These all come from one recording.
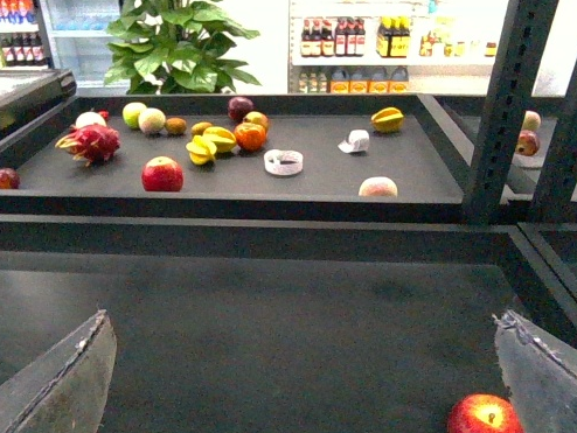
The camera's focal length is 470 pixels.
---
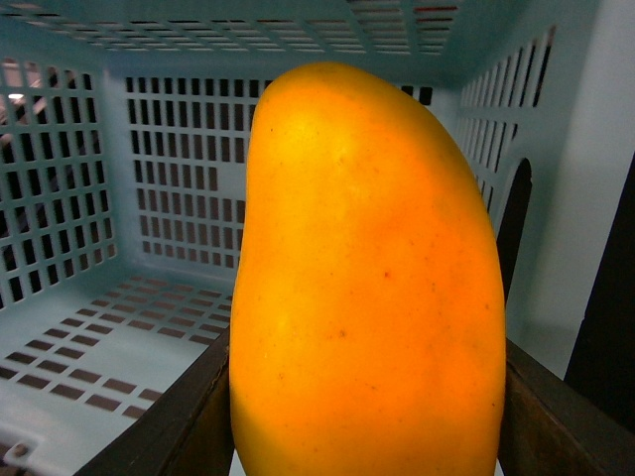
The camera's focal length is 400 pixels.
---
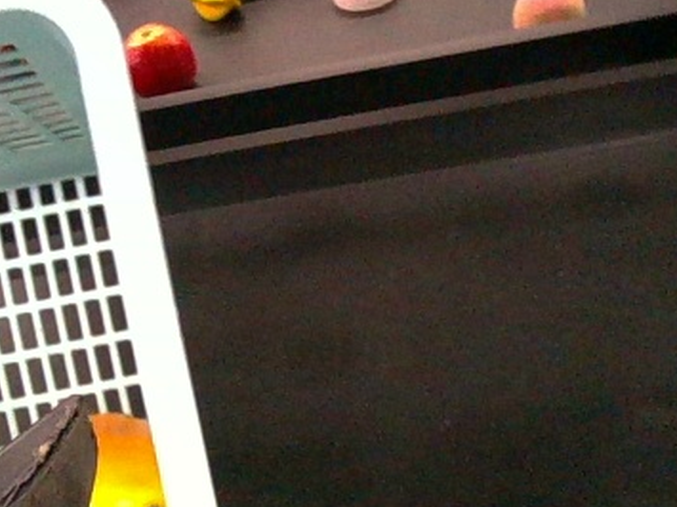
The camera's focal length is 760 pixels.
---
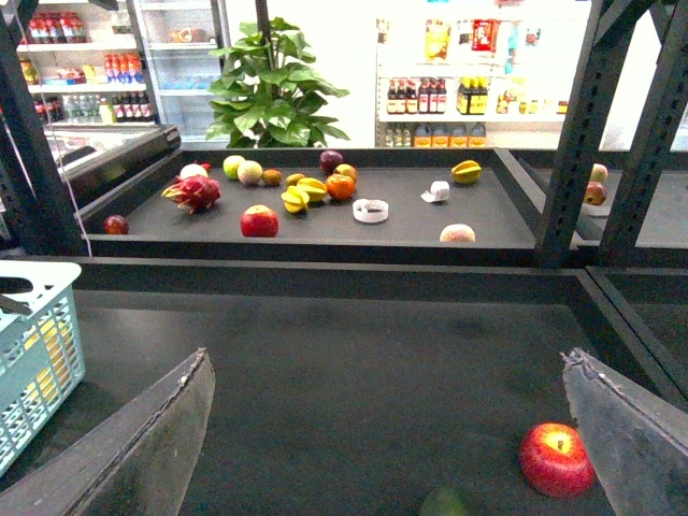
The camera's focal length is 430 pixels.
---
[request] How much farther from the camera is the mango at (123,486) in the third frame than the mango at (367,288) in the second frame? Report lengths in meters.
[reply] 0.30
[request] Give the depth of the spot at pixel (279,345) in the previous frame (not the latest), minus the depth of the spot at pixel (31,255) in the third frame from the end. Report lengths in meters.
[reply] 0.37
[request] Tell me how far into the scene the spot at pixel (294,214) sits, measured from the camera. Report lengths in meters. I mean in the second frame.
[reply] 0.07
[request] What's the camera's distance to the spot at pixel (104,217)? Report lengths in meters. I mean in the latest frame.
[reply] 1.14
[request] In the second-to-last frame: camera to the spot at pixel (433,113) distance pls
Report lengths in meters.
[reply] 0.75
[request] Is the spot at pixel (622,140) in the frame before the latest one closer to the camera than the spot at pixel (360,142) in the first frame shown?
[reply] yes
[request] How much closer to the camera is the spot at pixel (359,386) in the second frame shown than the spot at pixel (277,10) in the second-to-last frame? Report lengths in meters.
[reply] 1.02
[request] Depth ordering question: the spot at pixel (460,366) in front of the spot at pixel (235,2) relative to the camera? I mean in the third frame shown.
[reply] yes
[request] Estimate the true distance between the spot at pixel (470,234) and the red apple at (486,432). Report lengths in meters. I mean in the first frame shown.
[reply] 0.40
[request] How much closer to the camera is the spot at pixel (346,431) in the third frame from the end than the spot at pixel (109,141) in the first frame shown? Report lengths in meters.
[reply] 1.15
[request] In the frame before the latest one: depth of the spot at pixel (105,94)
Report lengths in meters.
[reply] 0.27
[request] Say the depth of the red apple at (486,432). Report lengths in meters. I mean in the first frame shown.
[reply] 0.50
